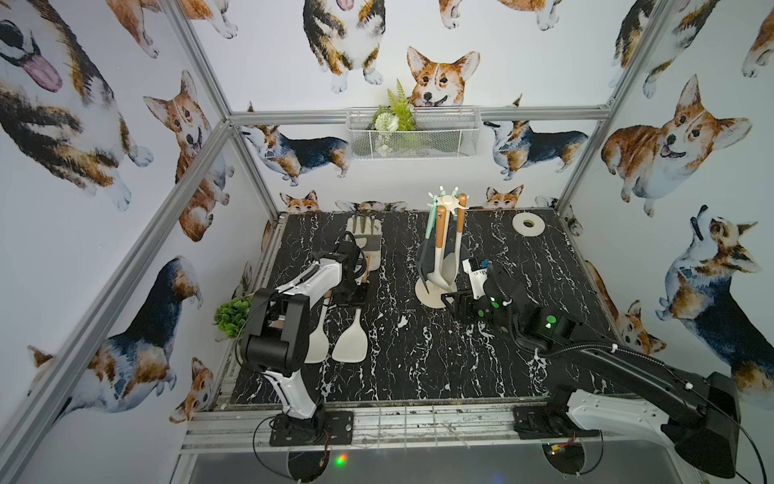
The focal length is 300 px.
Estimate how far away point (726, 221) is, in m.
0.641
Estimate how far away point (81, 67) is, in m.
0.515
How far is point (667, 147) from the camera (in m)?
0.781
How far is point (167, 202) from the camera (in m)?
0.687
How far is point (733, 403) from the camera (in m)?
0.419
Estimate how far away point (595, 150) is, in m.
1.033
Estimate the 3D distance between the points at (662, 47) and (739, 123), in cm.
31.1
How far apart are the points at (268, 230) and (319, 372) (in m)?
0.649
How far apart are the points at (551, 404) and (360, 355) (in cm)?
47.3
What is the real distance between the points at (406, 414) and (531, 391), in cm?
33.9
